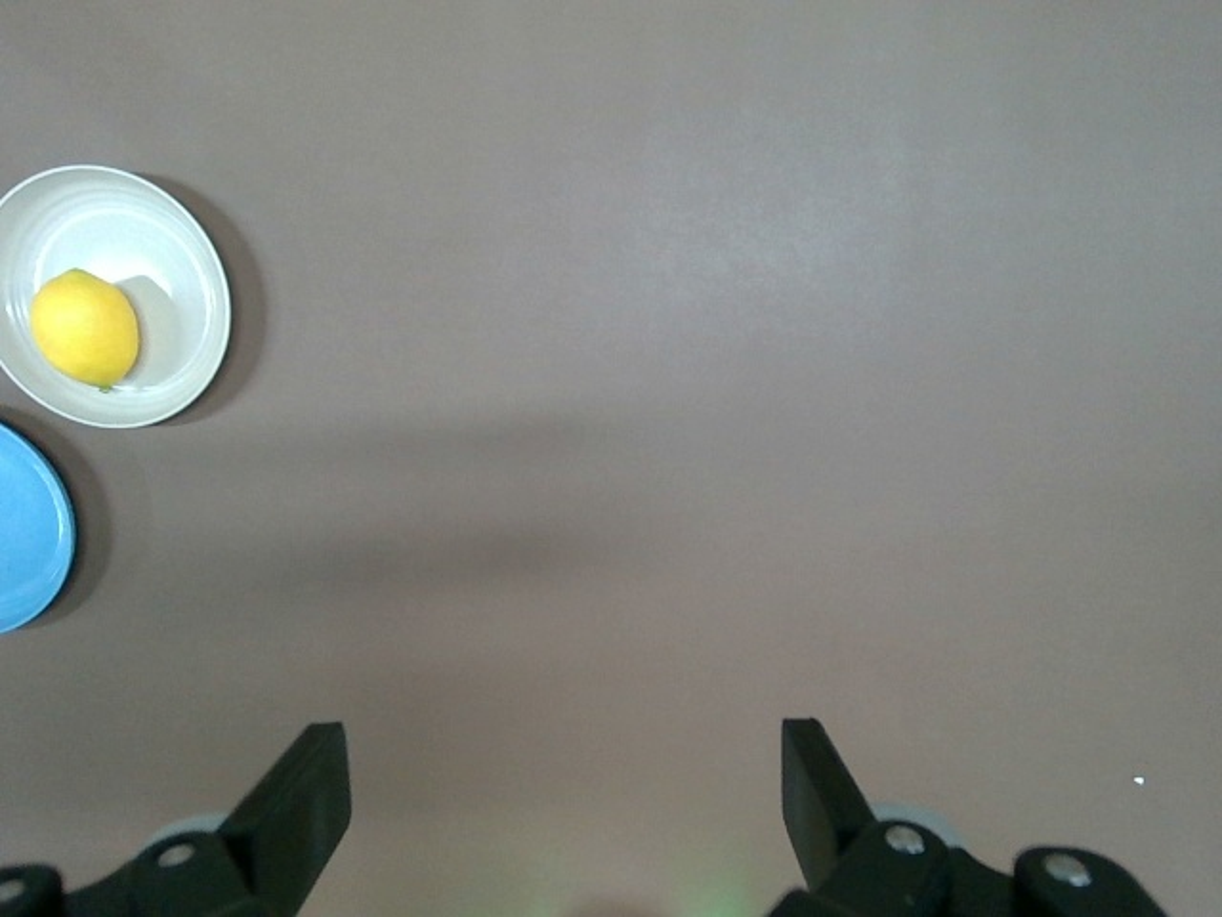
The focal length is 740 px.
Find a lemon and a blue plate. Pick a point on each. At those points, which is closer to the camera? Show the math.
Lemon: at (83, 319), depth ≈ 52.7 cm
Blue plate: at (35, 507), depth ≈ 59.9 cm
Comparison: 52.7 < 59.9
Closer to the camera: lemon
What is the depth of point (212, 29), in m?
0.550
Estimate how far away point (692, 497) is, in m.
0.604
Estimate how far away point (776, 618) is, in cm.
61.9
